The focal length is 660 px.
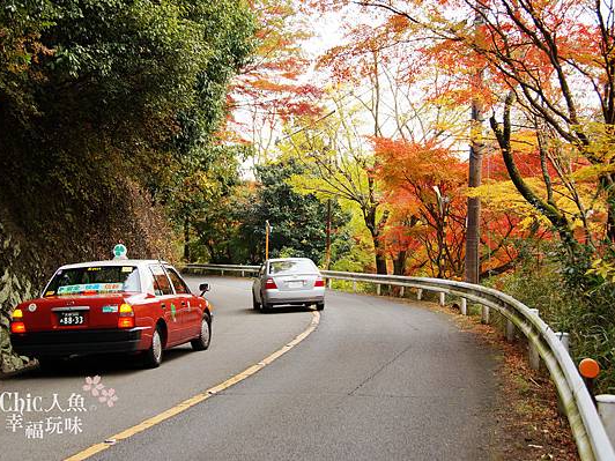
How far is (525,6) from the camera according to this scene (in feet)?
34.6

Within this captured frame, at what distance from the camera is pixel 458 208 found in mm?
24727

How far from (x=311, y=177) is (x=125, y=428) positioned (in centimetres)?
2637

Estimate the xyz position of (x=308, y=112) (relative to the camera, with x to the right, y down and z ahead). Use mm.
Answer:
(18, -3921, 22035)

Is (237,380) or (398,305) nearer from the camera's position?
(237,380)

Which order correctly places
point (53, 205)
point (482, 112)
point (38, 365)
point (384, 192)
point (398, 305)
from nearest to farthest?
point (38, 365)
point (53, 205)
point (482, 112)
point (398, 305)
point (384, 192)

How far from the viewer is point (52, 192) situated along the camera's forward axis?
13.8 m

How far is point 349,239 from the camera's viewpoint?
41.9 metres

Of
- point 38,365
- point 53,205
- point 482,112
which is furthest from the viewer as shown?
point 482,112

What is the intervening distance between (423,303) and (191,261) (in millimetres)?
38868

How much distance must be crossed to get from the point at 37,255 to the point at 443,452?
9.32 metres

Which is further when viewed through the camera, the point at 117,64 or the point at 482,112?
the point at 482,112

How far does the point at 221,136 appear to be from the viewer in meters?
22.4

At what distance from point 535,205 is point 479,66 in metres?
2.84

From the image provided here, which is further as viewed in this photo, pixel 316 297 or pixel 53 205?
pixel 316 297

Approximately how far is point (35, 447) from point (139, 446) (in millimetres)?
881

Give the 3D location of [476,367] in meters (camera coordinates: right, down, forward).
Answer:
(2.37, 1.93, 9.33)

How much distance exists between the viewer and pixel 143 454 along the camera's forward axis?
5.25 m

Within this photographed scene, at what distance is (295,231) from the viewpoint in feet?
138

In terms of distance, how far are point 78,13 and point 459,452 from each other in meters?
8.13

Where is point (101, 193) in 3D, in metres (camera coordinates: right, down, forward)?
(-5.08, -0.91, 16.23)

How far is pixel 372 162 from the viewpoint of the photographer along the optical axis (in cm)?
2937

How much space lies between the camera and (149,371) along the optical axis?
9.22m
